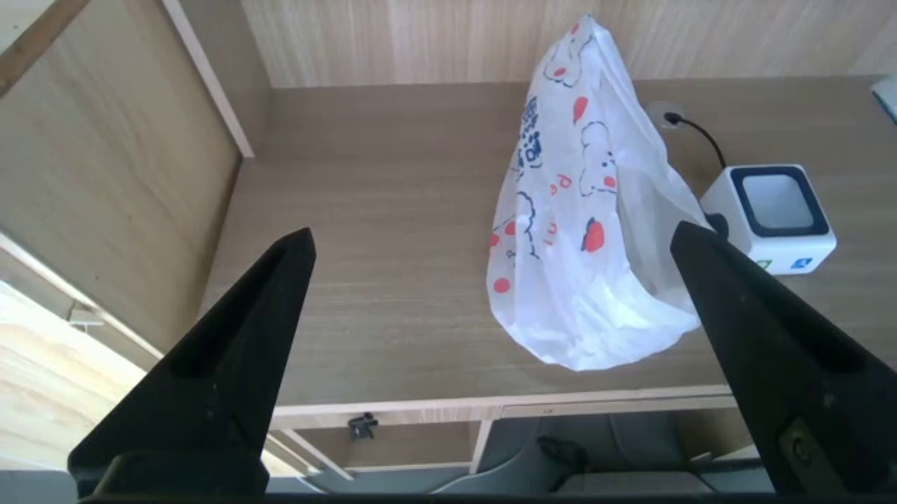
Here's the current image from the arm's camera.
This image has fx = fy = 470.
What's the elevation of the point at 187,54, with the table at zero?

0.141 meters

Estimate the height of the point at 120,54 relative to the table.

0.198 meters

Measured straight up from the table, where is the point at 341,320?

0.000 meters

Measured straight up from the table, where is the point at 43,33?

0.247 meters

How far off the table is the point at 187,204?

0.048 meters

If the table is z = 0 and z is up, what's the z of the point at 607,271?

0.126 meters

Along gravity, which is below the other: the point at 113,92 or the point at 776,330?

the point at 113,92

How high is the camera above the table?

0.437 meters

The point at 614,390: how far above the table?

0.000 meters

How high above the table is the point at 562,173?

0.125 meters

